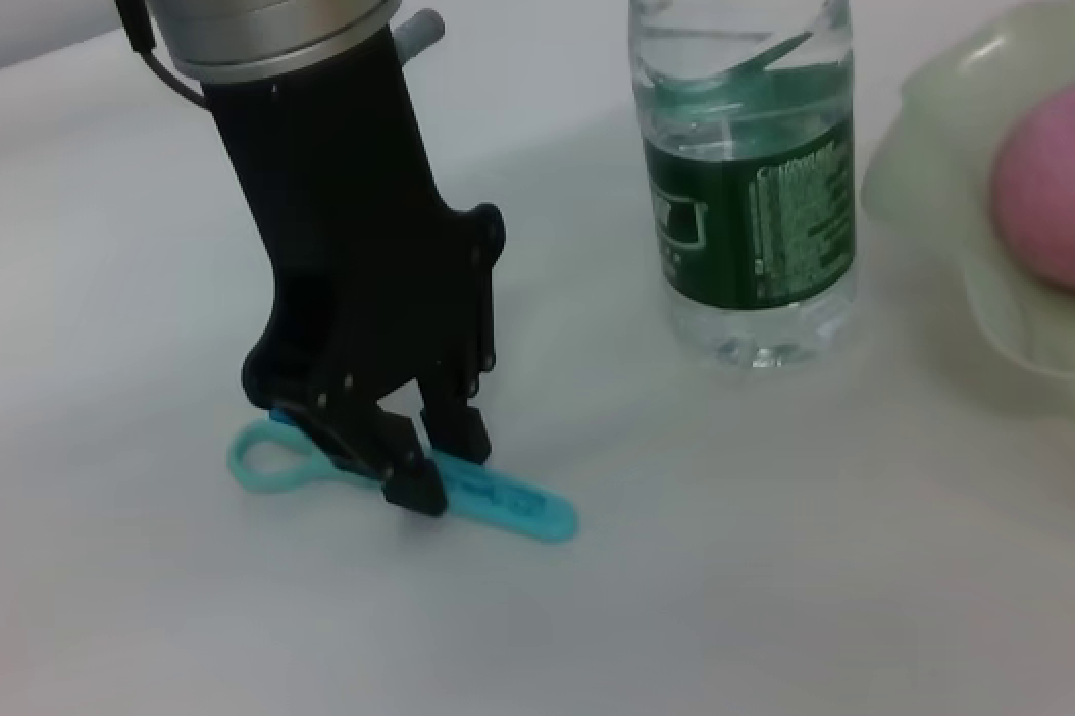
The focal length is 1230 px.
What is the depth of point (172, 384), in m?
0.451
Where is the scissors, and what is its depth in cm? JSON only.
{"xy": [498, 498], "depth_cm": 36.2}
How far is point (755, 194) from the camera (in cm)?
34.1
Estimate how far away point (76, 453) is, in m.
0.432
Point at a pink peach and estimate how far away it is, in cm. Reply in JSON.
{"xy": [1059, 182], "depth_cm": 35.4}
